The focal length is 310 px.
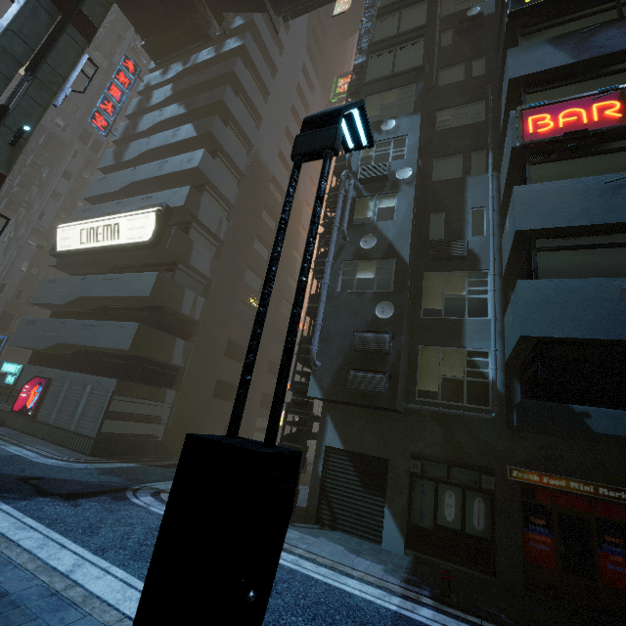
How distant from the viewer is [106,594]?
524 cm

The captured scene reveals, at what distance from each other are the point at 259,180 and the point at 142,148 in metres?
8.98

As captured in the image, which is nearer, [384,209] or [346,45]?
[384,209]

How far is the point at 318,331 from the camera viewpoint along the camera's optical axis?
10.8 metres

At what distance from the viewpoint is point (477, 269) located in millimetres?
11539

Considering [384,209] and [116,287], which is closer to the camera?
[384,209]

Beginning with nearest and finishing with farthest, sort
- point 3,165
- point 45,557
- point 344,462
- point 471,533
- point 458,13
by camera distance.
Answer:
point 45,557 < point 471,533 < point 344,462 < point 3,165 < point 458,13

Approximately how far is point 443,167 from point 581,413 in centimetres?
1130

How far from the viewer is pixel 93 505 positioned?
887cm

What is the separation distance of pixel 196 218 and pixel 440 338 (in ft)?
53.9

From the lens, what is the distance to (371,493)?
405 inches

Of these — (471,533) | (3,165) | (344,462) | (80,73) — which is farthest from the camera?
(80,73)

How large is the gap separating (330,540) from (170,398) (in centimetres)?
1266

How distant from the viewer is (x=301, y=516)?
11164mm

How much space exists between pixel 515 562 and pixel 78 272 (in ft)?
94.1

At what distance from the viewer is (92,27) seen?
14859mm

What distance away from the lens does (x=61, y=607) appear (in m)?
4.71

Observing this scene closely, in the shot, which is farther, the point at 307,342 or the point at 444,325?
the point at 307,342

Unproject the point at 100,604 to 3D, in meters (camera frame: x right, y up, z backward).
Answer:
(-3.32, -4.56, -4.89)

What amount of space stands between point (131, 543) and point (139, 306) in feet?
47.8

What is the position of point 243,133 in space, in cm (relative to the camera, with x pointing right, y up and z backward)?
(-540, 1386, -2417)

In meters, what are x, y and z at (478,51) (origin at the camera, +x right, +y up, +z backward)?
(8.20, 12.94, -15.48)

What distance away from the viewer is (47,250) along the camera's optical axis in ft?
117
